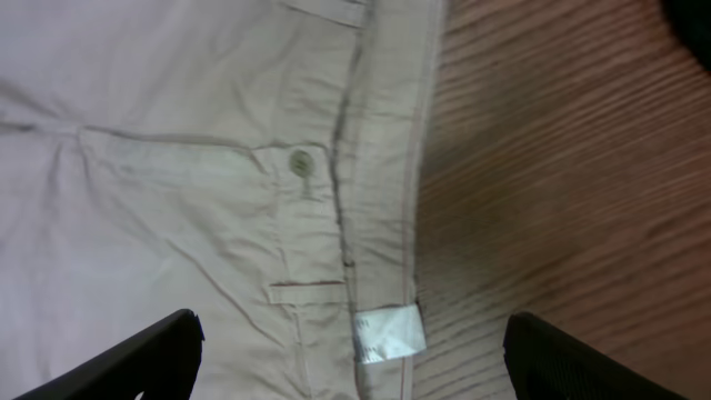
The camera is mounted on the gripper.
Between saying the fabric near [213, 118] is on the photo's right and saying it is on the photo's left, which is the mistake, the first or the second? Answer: The first.
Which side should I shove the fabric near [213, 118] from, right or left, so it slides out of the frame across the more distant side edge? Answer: Left.
